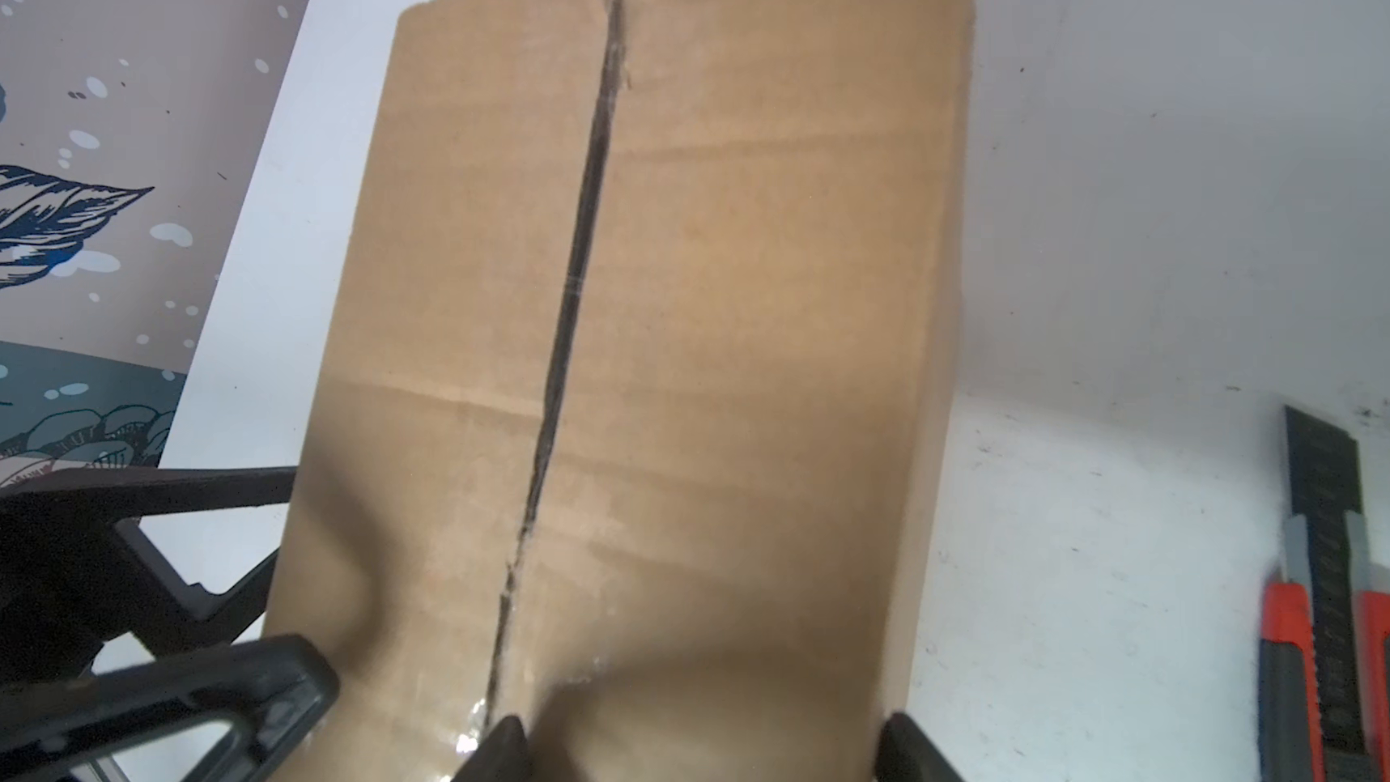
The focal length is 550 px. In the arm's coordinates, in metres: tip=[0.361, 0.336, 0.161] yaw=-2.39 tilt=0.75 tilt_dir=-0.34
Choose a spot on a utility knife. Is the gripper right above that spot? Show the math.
Utility knife: pixel (1329, 711)
Where the gripper would land: (701, 742)
Error right in the picture ≈ 0.143 m
Error up in the picture ≈ -0.016 m (as if seen from straight overhead; perspective puts the point's pixel above the landing spot)
Picture right, in the arm's axes = (cos(yaw), sin(yaw)) = (cos(-2.39), sin(-2.39)) = (-0.731, -0.683)
Picture up, in the arm's axes = (-sin(yaw), cos(yaw)) = (0.683, -0.731)
Move = error right * picture right + error up * picture up = 0.143 * (-0.731, -0.683) + (-0.016) * (0.683, -0.731) = (-0.115, -0.086) m
Target = tip + move = (0.361, 0.336) + (-0.115, -0.086) = (0.246, 0.250) m
Distance to move = sqrt((-0.115)^2 + (-0.086)^2) = 0.144 m
Lined up (within 0.02 m)? 0.144 >= 0.02, so no
